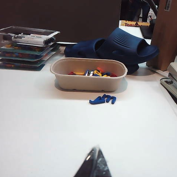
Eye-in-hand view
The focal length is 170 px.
the loose dark-blue letter @ column 102, row 99 along-axis offset from the gripper tips: 25.4 cm
